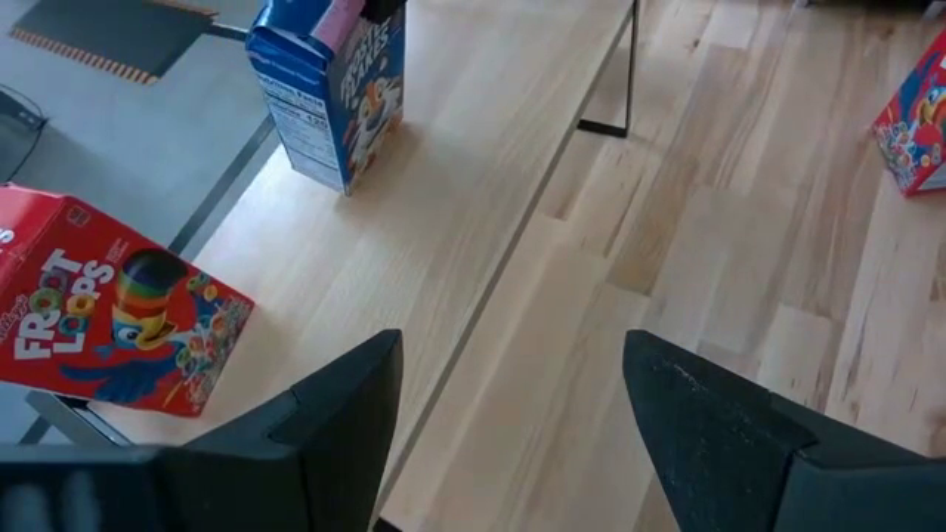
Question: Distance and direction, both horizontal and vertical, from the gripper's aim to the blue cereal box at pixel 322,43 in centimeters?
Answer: left: 7.7, then up: 7.7

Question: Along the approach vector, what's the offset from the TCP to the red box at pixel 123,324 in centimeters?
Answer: 9.8

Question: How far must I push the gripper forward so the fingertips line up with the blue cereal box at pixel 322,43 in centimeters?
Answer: 13.0

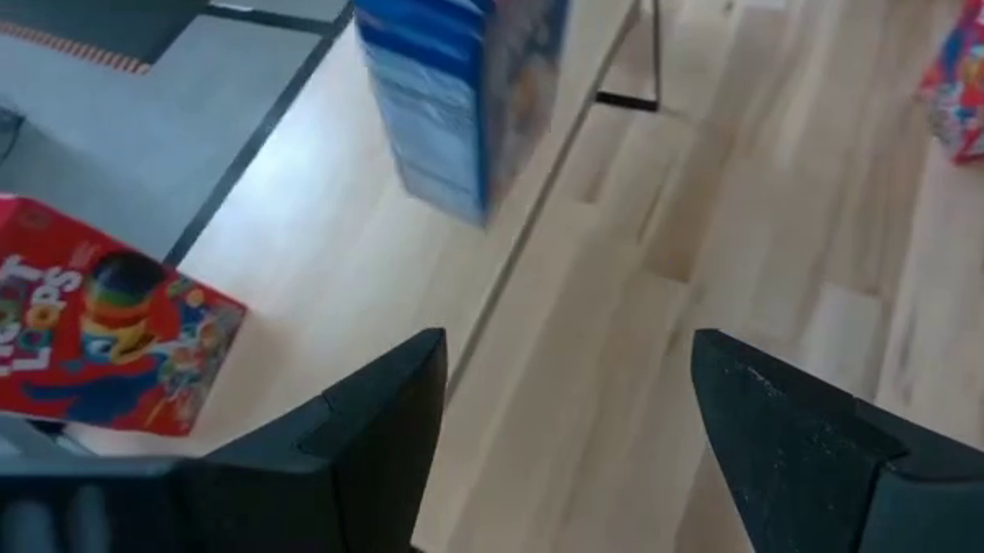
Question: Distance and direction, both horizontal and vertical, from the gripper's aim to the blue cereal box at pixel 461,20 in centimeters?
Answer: left: 2.8, then up: 6.8

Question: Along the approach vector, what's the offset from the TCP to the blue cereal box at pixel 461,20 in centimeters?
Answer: 5.7

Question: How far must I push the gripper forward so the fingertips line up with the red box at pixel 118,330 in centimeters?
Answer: 10.5

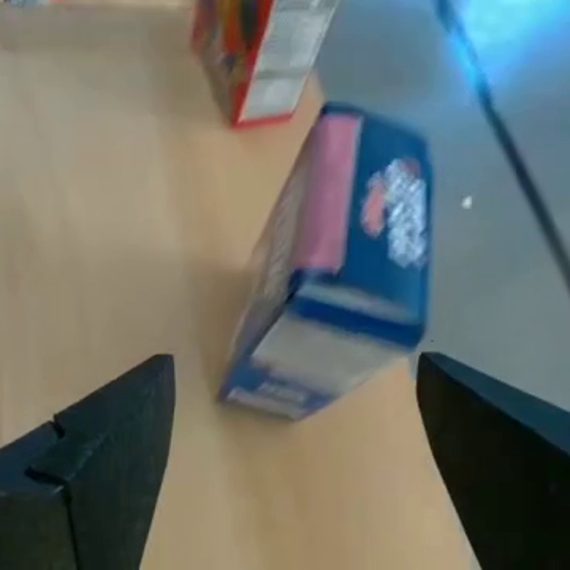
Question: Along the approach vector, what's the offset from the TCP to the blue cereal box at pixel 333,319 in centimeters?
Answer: 3.0

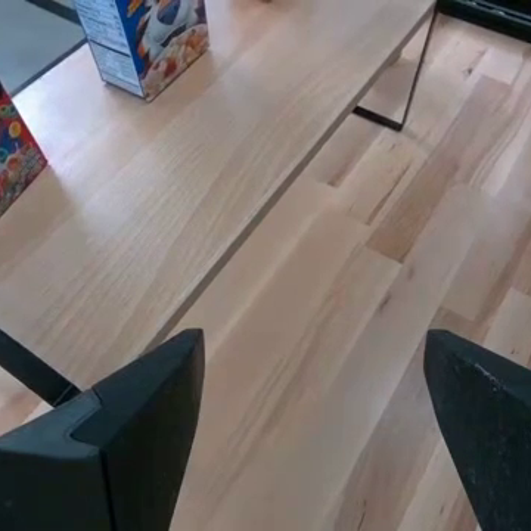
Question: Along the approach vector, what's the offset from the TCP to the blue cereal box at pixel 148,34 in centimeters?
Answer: 22.2

